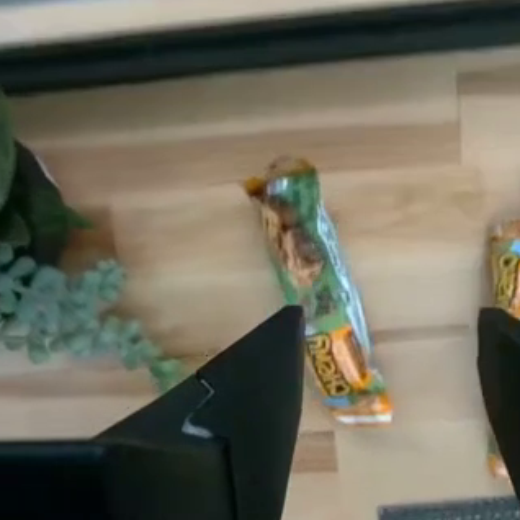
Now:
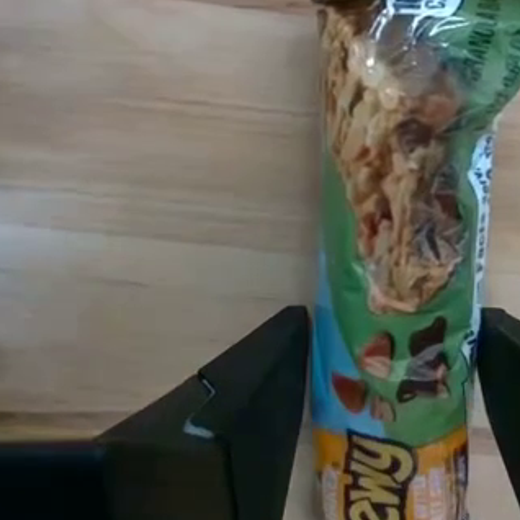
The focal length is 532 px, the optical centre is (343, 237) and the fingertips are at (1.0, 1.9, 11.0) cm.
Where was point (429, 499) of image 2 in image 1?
[342, 353]
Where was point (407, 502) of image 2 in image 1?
[334, 357]
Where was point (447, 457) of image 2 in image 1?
[343, 335]
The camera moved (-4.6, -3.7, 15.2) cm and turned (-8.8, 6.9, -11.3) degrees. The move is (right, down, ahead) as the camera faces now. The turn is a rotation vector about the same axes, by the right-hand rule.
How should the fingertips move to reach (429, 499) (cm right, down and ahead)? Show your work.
In image 1: (342, 353)
Lens distortion: small
Without the rotation = (342, 353) rotated by (8.8, -6.9, 11.3) degrees = (264, 262)
Shift in y = 262 − 499 = -237 px
Pixels from centre = 262 − 237 = 25 px
Depth = (focal length × move down − pixels from centre × move ahead) ÷ shift = (532 × (-3.7) − 25 × 15.2) ÷ (-237) = (-1968.4 − 380) ÷ (-237) = -2348.4 ÷ (-237) = 9.9 cm
Right of the camera = (x − centre x) × depth ÷ focal length = (429 − 343) × 9.9 ÷ 532 = 1.6 cm
Down from the camera = (y − centre y) × depth ÷ focal length = (499 − 237) × 9.9 ÷ 532 = 4.9 cm
Offset = (right, down, depth) − fingertips = (1.6, 4.9, 9.9) − (1.0, 1.9, 11.0) = (0.6, 3.0, -1.1) cm
Between the fingers? no
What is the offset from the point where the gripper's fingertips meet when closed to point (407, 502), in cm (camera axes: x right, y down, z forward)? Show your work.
In image 1: (334, 357)
Lens distortion: small
Without the rotation = (334, 357) rotated by (8.8, -6.9, 11.3) degrees = (255, 264)
Shift in y = 264 − 502 = -238 px
Pixels from centre = 264 − 237 = 27 px
Depth = (focal length × move down − pixels from centre × move ahead) ÷ shift = (532 × (-3.7) − 27 × 15.2) ÷ (-238) = (-1968.4 − 410.4) ÷ (-238) = -2378.8 ÷ (-238) = 10.0 cm
Right of the camera = (x − centre x) × depth ÷ focal length = (407 − 343) × 10.0 ÷ 532 = 1.2 cm
Down from the camera = (y − centre y) × depth ÷ focal length = (502 − 237) × 10.0 ÷ 532 = 5.0 cm
Offset = (right, down, depth) − fingertips = (1.2, 5.0, 10.0) − (1.0, 1.9, 11.0) = (0.2, 3.1, -1.0) cm
Between the fingers? no
